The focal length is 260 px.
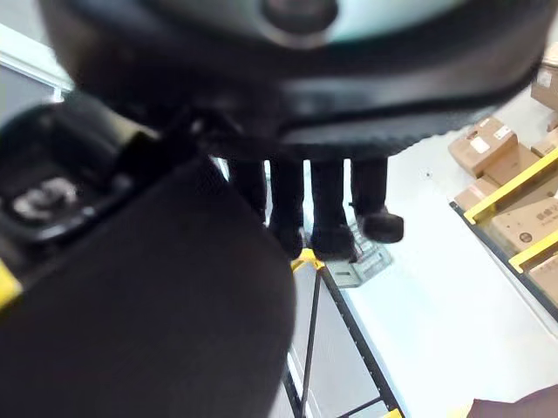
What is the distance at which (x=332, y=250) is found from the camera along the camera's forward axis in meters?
0.115

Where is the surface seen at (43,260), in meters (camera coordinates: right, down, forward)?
(-0.040, 0.008, 0.043)

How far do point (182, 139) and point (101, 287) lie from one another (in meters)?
0.032

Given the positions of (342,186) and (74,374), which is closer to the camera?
(74,374)

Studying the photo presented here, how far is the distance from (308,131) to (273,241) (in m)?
0.029

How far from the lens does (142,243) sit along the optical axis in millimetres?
49

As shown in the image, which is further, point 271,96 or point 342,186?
point 342,186

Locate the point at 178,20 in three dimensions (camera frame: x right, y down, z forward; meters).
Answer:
(-0.017, -0.030, 0.041)

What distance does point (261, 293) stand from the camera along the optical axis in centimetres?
6.2

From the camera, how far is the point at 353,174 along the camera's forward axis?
0.112 meters

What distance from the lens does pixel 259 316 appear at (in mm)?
60

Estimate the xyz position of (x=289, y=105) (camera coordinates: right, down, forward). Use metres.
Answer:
(0.001, -0.021, 0.051)

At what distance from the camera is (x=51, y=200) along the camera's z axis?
45 mm

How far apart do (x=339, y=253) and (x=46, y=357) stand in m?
0.097

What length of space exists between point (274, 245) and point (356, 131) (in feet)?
0.111

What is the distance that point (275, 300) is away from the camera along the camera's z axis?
0.208 feet

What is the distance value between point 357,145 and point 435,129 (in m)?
0.018

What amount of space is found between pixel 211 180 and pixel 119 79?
2.5 centimetres

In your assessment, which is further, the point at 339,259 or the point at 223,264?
the point at 339,259

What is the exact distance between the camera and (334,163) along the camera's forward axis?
0.347ft

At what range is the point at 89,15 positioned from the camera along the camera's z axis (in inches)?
1.60
